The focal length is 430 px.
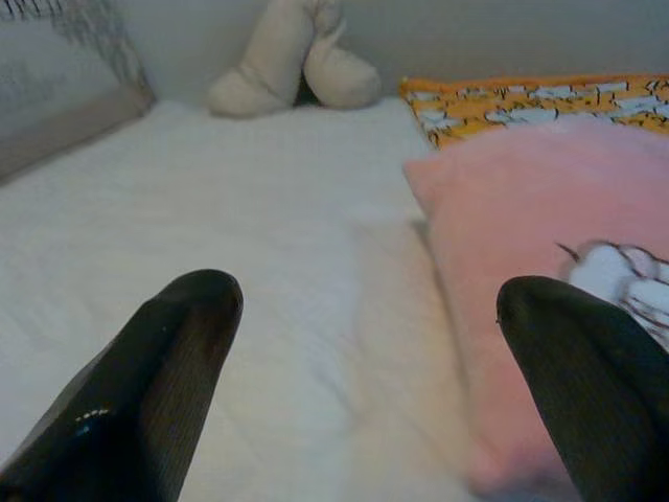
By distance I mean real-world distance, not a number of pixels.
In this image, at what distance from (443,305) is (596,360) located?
1.121 feet

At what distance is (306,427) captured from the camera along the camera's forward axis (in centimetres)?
30.1

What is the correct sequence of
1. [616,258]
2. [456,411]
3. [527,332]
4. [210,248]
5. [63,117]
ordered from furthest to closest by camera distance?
[63,117], [210,248], [456,411], [616,258], [527,332]

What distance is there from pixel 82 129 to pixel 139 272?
0.667m

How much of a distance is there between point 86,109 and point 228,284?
1.108m

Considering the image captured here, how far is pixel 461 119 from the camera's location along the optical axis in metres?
0.924

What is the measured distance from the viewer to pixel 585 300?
0.262 feet

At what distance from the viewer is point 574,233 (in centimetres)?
25.0

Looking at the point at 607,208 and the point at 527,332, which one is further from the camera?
the point at 607,208

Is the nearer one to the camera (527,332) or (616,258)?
(527,332)

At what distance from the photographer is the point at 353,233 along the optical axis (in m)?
0.535

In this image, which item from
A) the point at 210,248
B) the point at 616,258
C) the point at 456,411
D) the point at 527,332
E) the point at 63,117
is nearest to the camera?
the point at 527,332

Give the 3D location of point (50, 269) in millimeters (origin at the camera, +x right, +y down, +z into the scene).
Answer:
(-346, 22, 508)

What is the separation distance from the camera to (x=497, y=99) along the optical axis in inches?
41.13

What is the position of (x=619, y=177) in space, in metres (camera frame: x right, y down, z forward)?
(0.185, -0.049, 0.276)

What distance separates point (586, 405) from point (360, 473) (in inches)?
9.27

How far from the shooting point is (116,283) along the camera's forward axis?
470 millimetres

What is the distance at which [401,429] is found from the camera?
0.295m

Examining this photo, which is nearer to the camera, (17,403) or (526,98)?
(17,403)

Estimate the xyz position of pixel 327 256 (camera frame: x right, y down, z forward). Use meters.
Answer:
(-0.012, 0.006, 0.492)

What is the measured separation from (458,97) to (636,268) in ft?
3.201

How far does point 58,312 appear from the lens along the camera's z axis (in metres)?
0.432

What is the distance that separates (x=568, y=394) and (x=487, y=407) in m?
0.148
